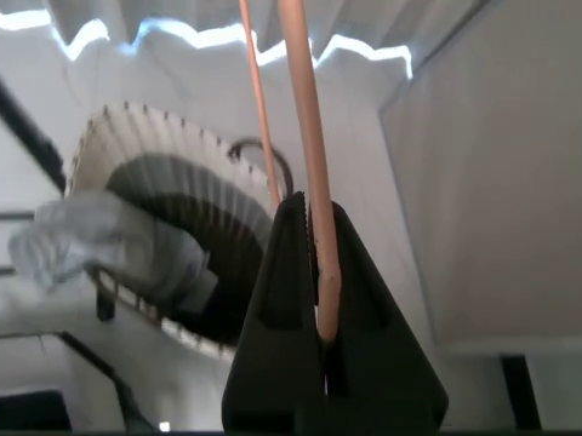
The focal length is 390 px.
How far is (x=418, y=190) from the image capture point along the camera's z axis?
1.221m

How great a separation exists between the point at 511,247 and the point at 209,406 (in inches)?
32.93

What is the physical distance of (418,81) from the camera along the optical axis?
1237 millimetres

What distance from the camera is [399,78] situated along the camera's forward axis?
1.476 m

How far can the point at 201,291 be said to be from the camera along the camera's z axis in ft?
3.304

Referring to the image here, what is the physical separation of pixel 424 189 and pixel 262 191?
61.9 centimetres

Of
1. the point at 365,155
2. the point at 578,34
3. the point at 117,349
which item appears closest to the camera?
the point at 578,34

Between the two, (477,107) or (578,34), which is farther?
(477,107)

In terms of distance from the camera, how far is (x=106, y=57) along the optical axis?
3.937 feet

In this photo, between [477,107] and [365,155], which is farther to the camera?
[365,155]

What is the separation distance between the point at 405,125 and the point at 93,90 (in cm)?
97.9

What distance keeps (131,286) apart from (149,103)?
2.383 ft

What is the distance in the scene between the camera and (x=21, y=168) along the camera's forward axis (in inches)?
40.94

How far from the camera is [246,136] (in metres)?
1.241

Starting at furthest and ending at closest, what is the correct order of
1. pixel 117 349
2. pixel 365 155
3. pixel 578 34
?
pixel 365 155 → pixel 117 349 → pixel 578 34

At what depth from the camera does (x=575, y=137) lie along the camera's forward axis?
809 millimetres

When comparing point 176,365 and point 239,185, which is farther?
point 176,365

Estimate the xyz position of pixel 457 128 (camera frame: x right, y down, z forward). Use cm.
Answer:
(45.2, -24.3, 108.8)

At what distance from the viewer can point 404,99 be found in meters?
1.296

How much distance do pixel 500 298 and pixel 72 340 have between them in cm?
95.3

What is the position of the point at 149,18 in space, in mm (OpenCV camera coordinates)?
(-447, -629, 1211)

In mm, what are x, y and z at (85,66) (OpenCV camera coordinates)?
(-636, -470, 1176)

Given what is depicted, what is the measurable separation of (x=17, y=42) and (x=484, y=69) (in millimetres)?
1335
